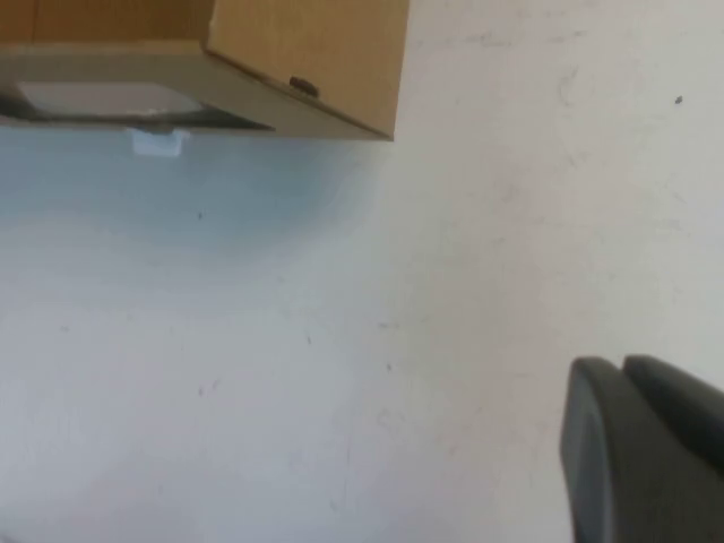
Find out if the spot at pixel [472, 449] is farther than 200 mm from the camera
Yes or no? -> Yes.
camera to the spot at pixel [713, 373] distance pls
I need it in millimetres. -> 301
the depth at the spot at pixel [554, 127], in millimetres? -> 374
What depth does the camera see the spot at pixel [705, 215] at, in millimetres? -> 324
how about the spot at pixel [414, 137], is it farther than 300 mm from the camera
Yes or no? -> Yes.
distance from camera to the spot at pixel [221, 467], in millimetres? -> 398
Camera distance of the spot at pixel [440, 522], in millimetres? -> 334
